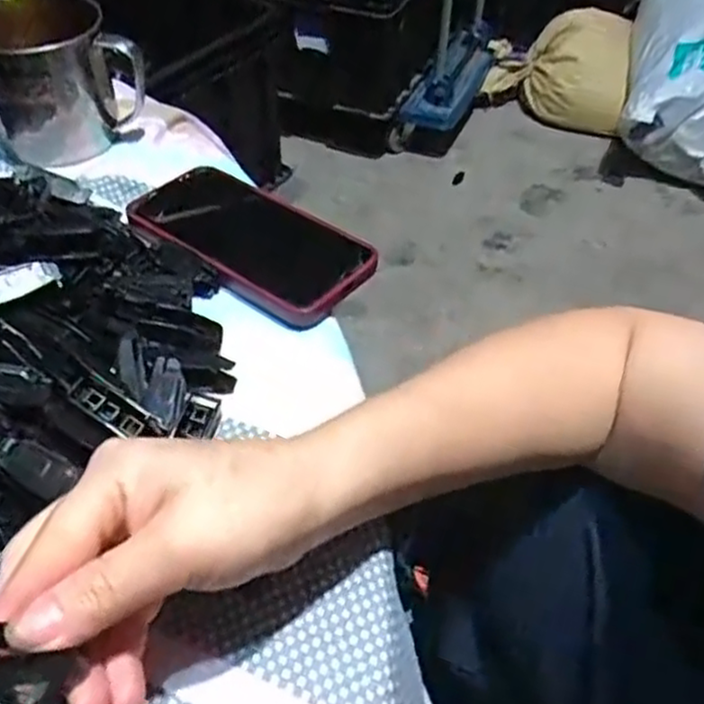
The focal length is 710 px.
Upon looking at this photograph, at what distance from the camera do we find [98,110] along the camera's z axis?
0.515 metres

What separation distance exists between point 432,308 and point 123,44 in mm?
1151

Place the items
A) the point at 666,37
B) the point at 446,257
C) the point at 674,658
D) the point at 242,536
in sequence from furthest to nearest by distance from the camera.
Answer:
1. the point at 666,37
2. the point at 446,257
3. the point at 674,658
4. the point at 242,536

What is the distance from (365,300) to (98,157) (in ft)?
3.371

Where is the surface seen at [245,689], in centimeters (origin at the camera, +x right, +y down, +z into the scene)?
(-4.1, 13.0, 27.4)

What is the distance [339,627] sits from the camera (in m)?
0.291

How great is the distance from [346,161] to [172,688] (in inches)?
75.54

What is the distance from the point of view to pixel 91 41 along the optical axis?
0.481 metres

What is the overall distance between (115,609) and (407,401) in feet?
0.434

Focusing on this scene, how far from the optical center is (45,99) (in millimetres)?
467

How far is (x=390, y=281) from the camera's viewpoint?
158.1 centimetres

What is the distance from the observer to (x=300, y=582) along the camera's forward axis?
0.997ft

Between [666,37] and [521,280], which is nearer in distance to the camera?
[521,280]

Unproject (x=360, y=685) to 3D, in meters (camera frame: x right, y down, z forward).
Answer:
(0.003, 0.129, 0.277)

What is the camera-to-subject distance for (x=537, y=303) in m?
1.678

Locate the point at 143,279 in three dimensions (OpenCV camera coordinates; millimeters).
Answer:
(-121, -42, 407)

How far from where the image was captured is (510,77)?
2.150m

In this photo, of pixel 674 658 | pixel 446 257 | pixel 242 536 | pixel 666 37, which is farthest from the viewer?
pixel 666 37

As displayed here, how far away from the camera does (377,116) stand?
6.281 feet

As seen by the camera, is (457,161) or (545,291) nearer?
(545,291)

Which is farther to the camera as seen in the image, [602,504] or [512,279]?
[512,279]

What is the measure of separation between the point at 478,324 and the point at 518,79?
97.1cm

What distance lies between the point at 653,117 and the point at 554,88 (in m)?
0.461
